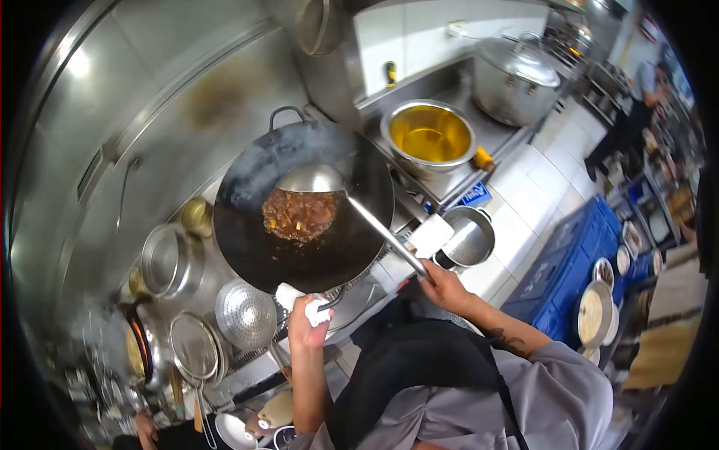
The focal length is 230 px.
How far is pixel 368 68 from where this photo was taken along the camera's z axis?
24.44 inches

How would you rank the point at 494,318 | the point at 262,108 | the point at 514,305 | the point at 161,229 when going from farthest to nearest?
the point at 514,305 > the point at 161,229 > the point at 262,108 > the point at 494,318

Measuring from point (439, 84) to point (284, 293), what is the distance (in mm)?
1137

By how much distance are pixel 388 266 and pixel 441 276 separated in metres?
0.266

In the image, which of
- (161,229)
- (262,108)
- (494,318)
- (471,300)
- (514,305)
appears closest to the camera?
(494,318)

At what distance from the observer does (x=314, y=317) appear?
0.389m

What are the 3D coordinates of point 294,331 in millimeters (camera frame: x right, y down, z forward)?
(-118, 199, 367)

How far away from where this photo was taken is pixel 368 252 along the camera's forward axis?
51.3 centimetres

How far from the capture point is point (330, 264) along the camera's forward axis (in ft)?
1.702

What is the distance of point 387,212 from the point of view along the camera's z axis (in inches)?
19.79

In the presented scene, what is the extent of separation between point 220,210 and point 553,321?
4.366 feet

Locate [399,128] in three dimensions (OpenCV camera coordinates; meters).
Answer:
(0.122, -0.285, 0.676)

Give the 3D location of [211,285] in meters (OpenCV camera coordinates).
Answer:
(-0.651, 0.283, 0.828)

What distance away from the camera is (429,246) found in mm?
680

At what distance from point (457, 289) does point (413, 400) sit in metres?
0.261

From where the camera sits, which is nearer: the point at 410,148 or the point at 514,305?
the point at 410,148

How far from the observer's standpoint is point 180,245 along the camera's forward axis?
750 mm

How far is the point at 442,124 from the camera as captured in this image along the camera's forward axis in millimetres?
669

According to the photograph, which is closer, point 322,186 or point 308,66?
point 322,186

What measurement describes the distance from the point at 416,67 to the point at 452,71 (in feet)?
1.270

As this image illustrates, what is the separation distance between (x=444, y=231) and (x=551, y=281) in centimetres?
71.8

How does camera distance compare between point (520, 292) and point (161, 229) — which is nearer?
point (161, 229)

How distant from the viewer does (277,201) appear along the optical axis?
599mm
